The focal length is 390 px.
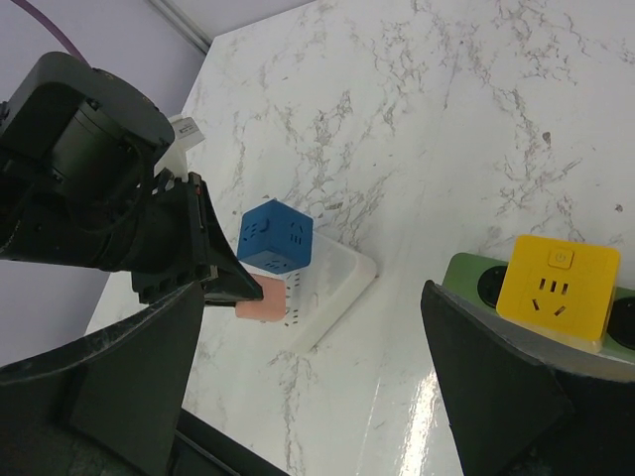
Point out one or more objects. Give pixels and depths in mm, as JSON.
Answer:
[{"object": "plug", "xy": [559, 291], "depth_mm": 241}, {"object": "white strip", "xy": [338, 288], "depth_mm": 387}, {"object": "dark green socket strip", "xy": [474, 278], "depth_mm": 333}, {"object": "pink block", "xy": [274, 305], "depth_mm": 382}]

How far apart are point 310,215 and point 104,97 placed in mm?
332

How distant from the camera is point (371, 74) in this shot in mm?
542

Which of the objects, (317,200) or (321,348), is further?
(317,200)

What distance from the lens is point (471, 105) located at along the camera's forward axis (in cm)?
43.2

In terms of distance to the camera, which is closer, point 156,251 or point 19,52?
point 156,251

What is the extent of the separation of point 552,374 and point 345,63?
1.928 feet

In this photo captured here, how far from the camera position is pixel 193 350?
140 mm

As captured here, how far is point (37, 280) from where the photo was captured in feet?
2.28

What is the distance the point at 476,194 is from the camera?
390 mm

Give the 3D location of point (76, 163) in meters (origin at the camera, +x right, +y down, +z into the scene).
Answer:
(-0.120, -0.038, 0.193)

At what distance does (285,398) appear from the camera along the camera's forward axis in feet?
1.40

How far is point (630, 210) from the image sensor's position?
312 mm

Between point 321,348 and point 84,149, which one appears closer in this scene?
point 84,149

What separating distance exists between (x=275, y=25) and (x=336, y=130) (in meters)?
0.35

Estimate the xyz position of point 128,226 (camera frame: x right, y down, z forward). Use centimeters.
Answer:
(-12.3, -0.8, 25.3)

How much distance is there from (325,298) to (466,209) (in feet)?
0.55

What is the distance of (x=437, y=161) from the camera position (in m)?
0.43
